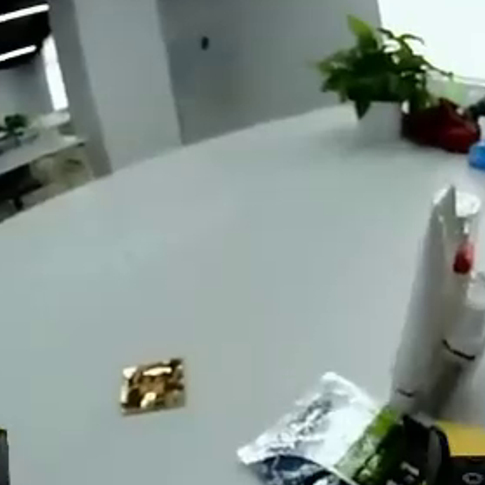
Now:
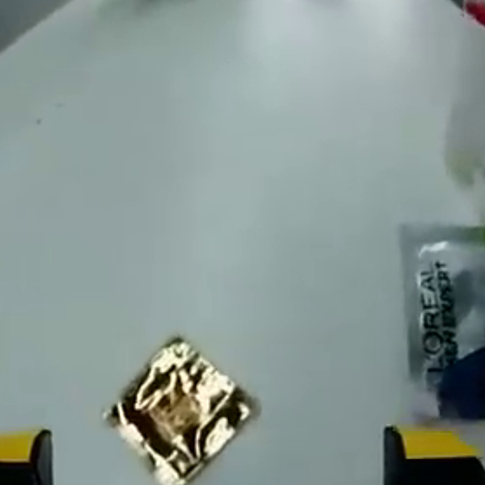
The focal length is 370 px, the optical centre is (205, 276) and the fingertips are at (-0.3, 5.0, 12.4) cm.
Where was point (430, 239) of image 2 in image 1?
[341, 388]
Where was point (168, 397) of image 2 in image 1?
[157, 376]
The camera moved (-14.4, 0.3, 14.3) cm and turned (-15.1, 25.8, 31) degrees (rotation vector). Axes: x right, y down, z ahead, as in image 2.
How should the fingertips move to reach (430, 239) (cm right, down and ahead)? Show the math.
In image 1: (341, 388)
Lens distortion: large, but it has little effect on this depth
With the camera's turn undone = (341, 388) rotated by (15.1, -25.8, -31) degrees = (183, 251)
Disparity in x = 183 - 430 = -247 px
Pixels from centre = 183 - 205 = -22 px
Depth = (focal length × move right - pixels from centre × move ahead) / disparity = (370 × (-14.4) - (-22) × 14.3) / (-247) = (-5328 - (-314.6)) / (-247) = -5013.4 / (-247) = 20.3 cm
Right of the camera ≈ 14.3 cm
Down from the camera ≈ -2.4 cm
From the fingertips = (right, down, depth) - fingertips = (14.3, -2.4, 20.3) - (-0.3, 5.0, 12.4) = (14.6, -7.4, 7.9) cm
Between the fingers? no
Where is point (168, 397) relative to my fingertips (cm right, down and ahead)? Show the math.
In image 1: (157, 376)
Lens distortion: small
With the camera's turn undone = (157, 376) rotated by (15.1, -25.8, -31) degrees = (21, 345)
Disparity in x = 21 - 168 = -147 px
Pixels from centre = 21 - 205 = -184 px
Depth = (focal length × move right - pixels from centre × move ahead) / disparity = (370 × (-14.4) - (-184) × 14.3) / (-147) = (-5328 - (-2631.2)) / (-147) = -2696.8 / (-147) = 18.3 cm
Right of the camera ≈ -1.9 cm
Down from the camera ≈ 6.3 cm
From the fingertips = (right, down, depth) - fingertips = (-1.9, 6.3, 18.3) - (-0.3, 5.0, 12.4) = (-1.6, 1.3, 5.9) cm
Between the fingers? no
